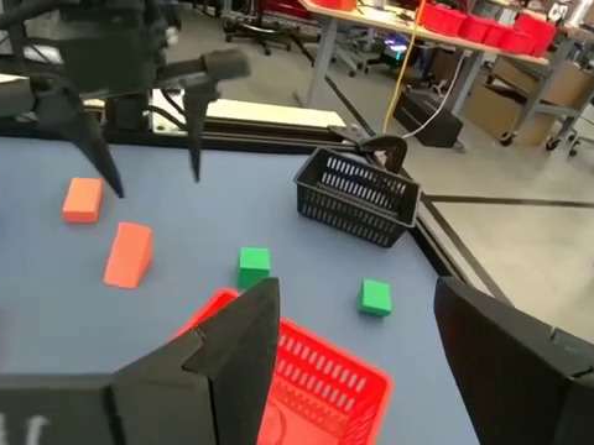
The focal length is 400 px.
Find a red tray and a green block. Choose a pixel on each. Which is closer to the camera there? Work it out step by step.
Red tray: at (329, 396), depth ~ 32.1 cm
Green block: at (255, 255), depth ~ 39.9 cm
Depths: 32.1 < 39.9
Answer: red tray
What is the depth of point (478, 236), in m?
2.120
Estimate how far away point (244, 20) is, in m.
3.702
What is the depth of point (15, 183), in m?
0.430
